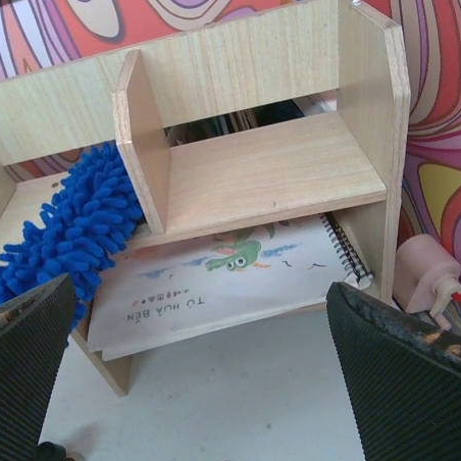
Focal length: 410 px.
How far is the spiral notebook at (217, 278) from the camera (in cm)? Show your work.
Actual size ≈ 28.9 cm
Edge pixels: (92, 312), (349, 243)
Size in pixels = √((349 − 92)² + (312 − 243)²) = 266 px
Depth = focal length × actual size / size in pixels = 410 × 28.9 / 266 = 44.5 cm
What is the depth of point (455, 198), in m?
0.448
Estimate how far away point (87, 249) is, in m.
0.287
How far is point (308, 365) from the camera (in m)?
0.489
